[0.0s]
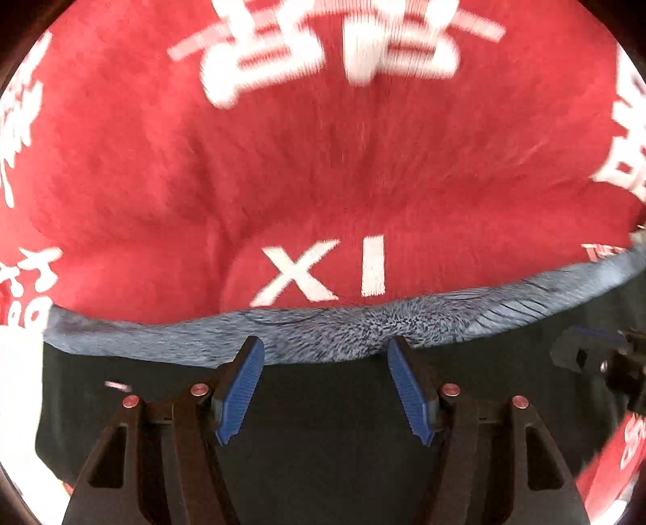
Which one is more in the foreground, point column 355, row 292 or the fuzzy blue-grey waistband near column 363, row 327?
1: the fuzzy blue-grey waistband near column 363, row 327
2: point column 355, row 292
1
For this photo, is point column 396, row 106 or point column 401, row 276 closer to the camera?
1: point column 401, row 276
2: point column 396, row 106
2
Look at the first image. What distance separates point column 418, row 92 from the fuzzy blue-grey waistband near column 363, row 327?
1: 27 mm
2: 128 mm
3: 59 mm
2
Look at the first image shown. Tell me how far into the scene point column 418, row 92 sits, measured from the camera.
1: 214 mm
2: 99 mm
2
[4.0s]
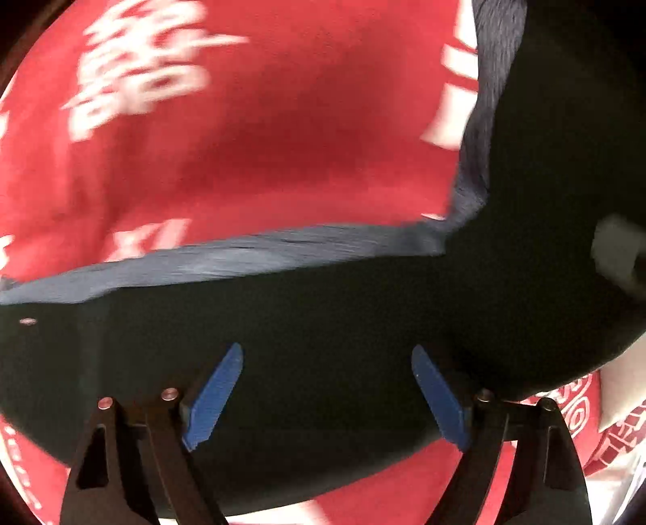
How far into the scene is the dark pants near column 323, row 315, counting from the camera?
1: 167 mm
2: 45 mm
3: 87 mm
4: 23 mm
1
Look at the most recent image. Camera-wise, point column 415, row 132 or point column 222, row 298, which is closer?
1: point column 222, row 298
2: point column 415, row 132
1
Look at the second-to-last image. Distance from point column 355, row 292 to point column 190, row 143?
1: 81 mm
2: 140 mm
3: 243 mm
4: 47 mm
2
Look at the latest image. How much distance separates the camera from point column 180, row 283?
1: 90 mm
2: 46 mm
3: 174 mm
3
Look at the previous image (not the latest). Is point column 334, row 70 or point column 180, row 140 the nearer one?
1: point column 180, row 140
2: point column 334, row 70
2
